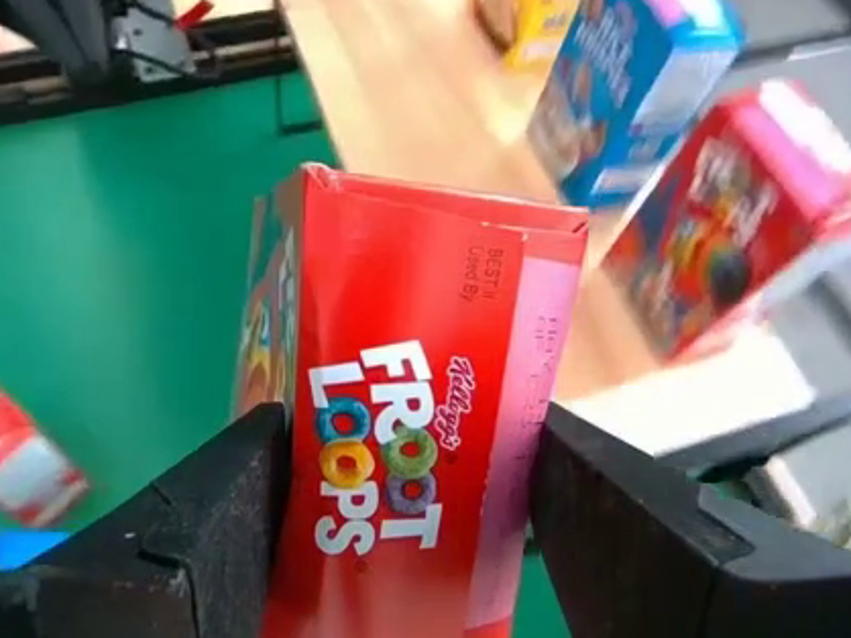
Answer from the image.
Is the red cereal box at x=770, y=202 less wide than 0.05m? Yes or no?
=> No
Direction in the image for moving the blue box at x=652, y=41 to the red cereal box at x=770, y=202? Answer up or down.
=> Down
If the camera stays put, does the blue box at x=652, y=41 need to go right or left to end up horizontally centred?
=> Left
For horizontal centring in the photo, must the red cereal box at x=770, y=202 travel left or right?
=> Left
